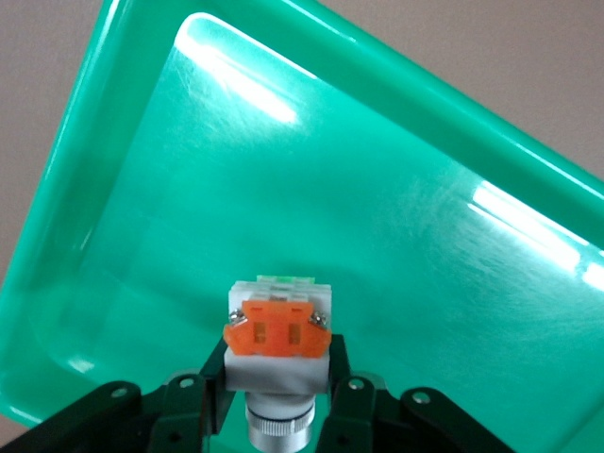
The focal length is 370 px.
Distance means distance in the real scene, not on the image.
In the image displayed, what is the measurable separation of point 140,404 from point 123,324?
11.1 cm

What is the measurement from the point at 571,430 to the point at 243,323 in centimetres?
21.6

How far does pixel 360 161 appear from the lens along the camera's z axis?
178mm

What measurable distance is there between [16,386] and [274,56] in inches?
8.72

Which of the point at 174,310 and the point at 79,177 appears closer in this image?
the point at 79,177

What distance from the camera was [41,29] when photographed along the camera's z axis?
16.6 centimetres

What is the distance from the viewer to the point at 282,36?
153mm

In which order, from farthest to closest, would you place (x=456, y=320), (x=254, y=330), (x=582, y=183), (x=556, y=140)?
(x=456, y=320) > (x=556, y=140) > (x=582, y=183) > (x=254, y=330)

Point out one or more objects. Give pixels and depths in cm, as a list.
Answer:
- orange block (276, 332): 12.7 cm

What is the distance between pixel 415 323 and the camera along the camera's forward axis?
20.0 cm

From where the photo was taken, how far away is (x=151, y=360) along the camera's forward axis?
213mm

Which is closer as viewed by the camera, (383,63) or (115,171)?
(383,63)

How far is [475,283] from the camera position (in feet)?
0.632

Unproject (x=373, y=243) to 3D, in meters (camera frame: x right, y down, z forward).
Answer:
(0.035, 0.006, 0.189)

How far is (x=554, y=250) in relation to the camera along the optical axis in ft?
0.612

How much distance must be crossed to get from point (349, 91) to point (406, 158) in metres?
0.042

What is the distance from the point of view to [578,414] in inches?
8.33

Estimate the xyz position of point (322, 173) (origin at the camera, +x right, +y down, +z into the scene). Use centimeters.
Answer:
(0.8, -2.8, 18.0)
